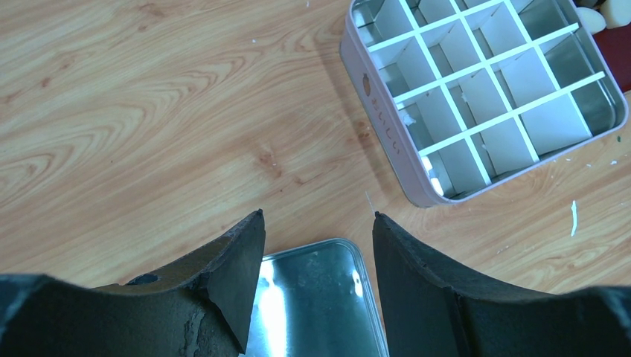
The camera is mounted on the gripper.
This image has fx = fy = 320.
Operator: Lateral offset, tool tip to the compartmented tin at (487, 88)? Tell me briefly.
Robot: For the compartmented tin at (487, 88): 5.5 inches right.
Operator: Depth of the compartmented tin at (487, 88) from the viewer? Tell me briefly.
Robot: Maybe 10.4 inches.
